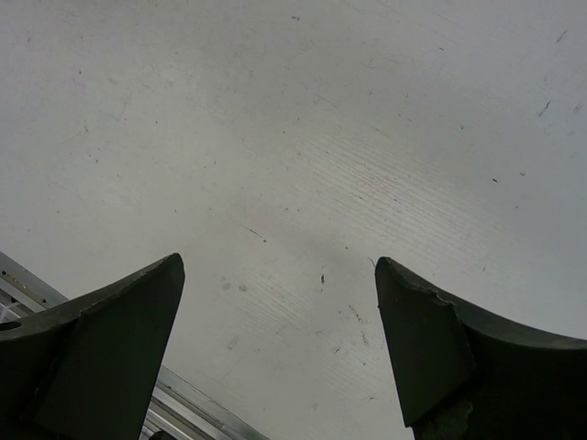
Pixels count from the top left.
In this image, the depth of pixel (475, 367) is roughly 7 centimeters.
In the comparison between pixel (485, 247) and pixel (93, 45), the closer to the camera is pixel (485, 247).
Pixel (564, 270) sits 29 centimeters from the camera.
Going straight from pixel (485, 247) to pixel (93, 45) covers 41 centimeters.
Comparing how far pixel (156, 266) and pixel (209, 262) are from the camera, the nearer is pixel (156, 266).
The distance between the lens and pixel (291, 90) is 32 centimeters.
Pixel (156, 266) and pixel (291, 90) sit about 24 centimeters from each other.
